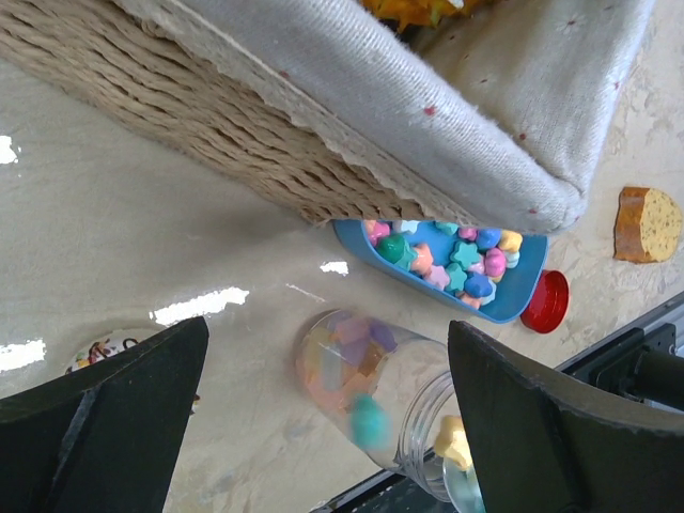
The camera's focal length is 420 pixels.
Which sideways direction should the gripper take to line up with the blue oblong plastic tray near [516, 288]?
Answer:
Right
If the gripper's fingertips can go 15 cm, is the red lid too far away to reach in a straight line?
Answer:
Yep
